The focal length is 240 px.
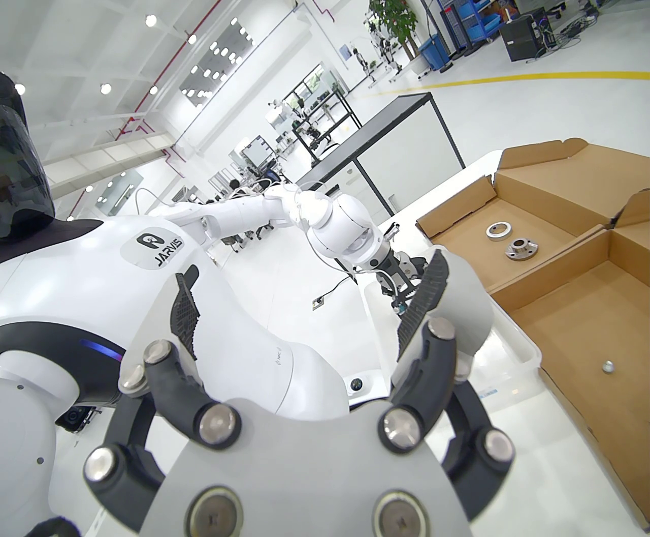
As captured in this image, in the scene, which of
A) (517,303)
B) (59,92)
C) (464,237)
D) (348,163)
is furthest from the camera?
(59,92)

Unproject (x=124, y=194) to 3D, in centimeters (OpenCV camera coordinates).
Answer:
(-427.7, -155.7, 545.7)

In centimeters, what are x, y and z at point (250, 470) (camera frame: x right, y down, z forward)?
(-1.3, 4.4, 5.0)

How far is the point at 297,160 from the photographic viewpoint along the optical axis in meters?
4.75

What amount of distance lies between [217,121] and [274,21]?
232.0 cm

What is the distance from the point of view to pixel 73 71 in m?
3.28

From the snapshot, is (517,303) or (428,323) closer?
(428,323)

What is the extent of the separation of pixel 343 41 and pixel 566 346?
6.07 metres

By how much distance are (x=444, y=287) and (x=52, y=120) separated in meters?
6.08

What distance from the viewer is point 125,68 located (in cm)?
410.0

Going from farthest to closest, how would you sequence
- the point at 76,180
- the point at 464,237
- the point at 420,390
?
the point at 76,180
the point at 464,237
the point at 420,390

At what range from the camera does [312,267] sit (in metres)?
2.91

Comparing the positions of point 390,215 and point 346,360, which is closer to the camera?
point 390,215

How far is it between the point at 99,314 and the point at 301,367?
35.2cm

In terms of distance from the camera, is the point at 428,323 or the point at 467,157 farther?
the point at 467,157

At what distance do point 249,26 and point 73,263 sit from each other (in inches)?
254.74

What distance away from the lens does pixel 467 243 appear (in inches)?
23.09

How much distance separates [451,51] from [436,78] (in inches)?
23.57

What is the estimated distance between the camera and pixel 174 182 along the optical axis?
19.040 ft

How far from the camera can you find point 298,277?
3.01 metres

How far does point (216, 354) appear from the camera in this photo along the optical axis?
370 millimetres

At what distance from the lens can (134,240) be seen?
1.103 ft

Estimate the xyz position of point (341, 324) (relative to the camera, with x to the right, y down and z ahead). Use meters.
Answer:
(0.223, 0.492, 1.909)
